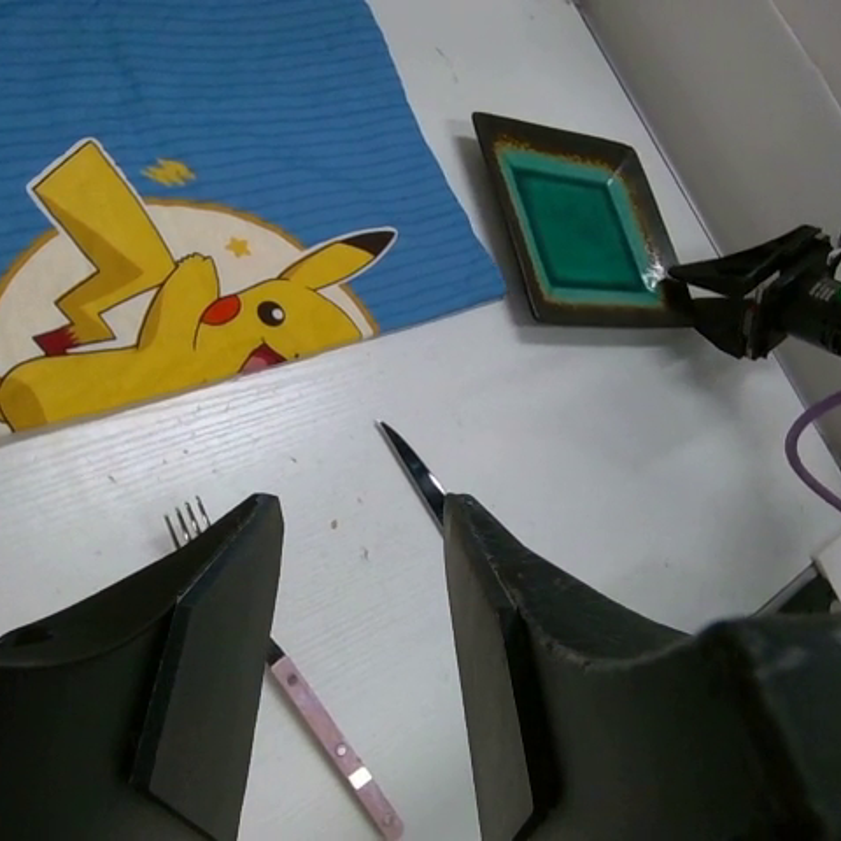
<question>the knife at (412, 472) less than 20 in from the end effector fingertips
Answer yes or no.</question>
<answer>Yes</answer>
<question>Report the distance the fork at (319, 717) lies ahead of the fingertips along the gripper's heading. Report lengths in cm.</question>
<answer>3.0 cm along the approach axis.</answer>
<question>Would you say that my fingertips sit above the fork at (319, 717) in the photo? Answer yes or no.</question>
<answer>Yes.</answer>
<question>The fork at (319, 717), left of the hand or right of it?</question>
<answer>The answer is left.</answer>
